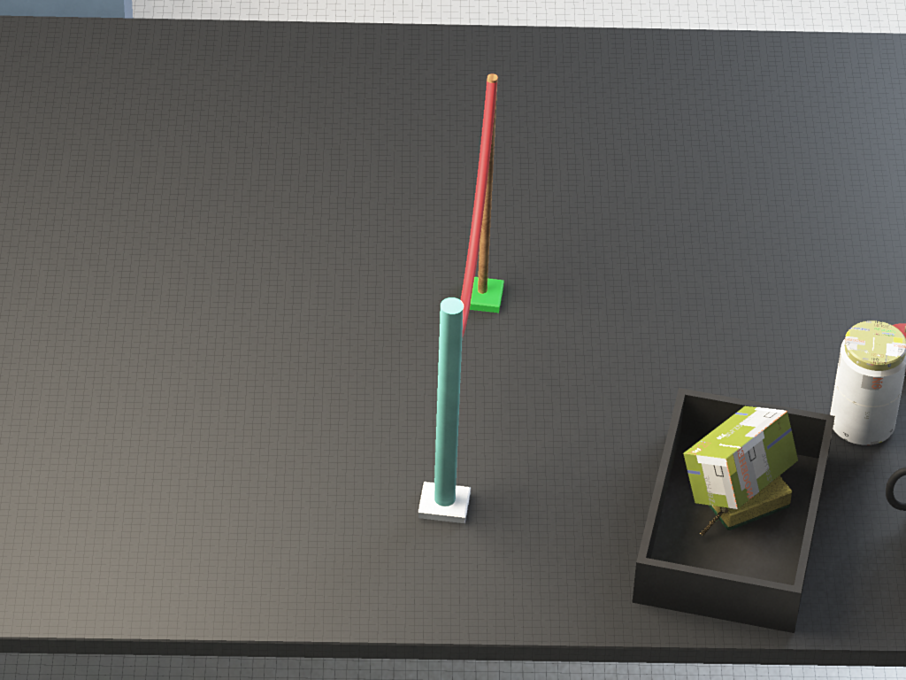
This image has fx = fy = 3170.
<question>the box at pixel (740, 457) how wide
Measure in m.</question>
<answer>0.09</answer>
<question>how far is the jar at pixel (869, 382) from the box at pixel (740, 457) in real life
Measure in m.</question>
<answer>0.21</answer>
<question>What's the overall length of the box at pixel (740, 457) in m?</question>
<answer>0.15</answer>
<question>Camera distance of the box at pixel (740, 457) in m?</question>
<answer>3.88</answer>
